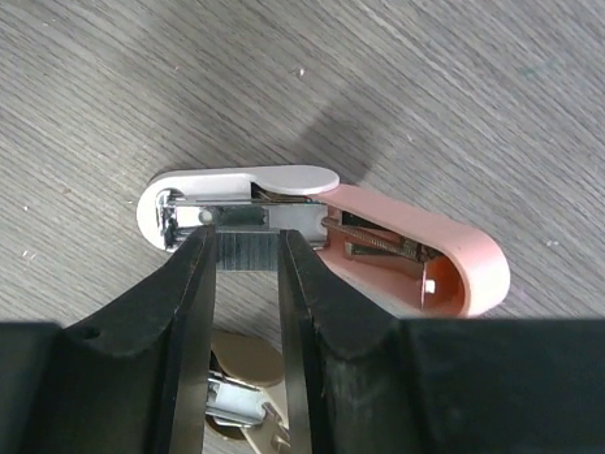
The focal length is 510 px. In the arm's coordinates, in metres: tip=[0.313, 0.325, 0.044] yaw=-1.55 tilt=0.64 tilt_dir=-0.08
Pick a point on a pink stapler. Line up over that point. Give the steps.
Pink stapler: pixel (407, 254)
Spot straight below the gripper: (246, 236)
Offset right in the picture ~ 0.042 m
Offset up in the picture ~ 0.000 m
Picture right, in the arm's axes = (cos(yaw), sin(yaw)) = (cos(-1.55), sin(-1.55)) = (0.021, -1.000)
Picture up, in the arm's axes = (-sin(yaw), cos(yaw)) = (1.000, 0.021)
Move = offset right * picture right + offset up * picture up = 0.042 * (0.021, -1.000) + 0.000 * (1.000, 0.021) = (0.001, -0.042) m
Goal = tip + move = (0.313, 0.325) + (0.001, -0.042) = (0.314, 0.283) m
Distance to move = sqrt(0.001**2 + (-0.042)**2) = 0.042 m
Already lined up (within 0.02 m)? 0.042 >= 0.02, so no
